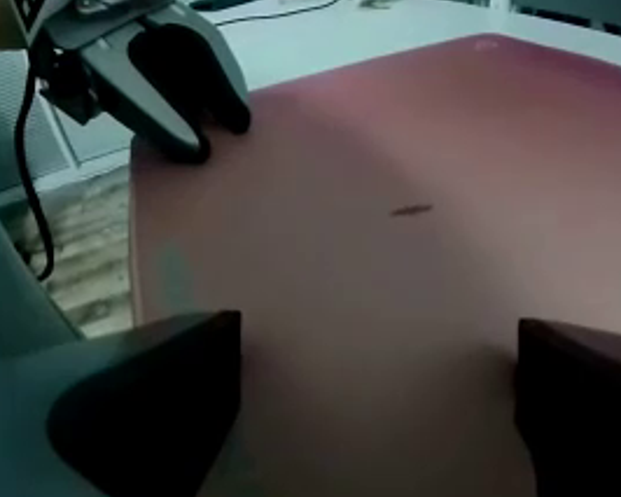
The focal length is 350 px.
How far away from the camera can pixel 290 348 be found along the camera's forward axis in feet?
0.41

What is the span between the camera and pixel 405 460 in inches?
3.60

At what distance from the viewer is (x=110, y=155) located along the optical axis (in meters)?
1.76

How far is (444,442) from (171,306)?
10.8 cm

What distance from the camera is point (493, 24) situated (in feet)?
1.33

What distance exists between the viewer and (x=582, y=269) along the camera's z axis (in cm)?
11.4

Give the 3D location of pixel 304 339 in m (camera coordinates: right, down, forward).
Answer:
(-0.002, 0.031, 0.125)

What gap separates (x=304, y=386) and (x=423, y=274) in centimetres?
5.9

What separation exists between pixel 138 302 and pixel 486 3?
2.338ft

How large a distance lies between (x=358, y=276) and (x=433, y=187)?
0.212 ft

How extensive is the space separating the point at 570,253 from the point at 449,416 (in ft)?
0.27

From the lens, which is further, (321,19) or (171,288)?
(321,19)

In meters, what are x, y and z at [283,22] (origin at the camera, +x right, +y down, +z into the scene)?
(-0.067, -0.426, 0.588)

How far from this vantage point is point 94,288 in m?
1.24

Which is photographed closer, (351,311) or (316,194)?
(351,311)

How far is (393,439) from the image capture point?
0.316 feet

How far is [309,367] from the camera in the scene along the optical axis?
0.12m

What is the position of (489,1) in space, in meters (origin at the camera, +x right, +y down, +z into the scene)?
(0.325, -0.452, 0.489)

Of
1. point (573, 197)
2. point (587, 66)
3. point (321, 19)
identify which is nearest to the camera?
point (573, 197)

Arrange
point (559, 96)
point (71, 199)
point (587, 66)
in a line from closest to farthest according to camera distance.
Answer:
point (559, 96) < point (587, 66) < point (71, 199)

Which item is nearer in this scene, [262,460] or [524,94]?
[262,460]

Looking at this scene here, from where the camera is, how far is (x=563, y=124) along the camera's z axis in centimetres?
18.4

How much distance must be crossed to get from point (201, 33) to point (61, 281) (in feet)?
4.59
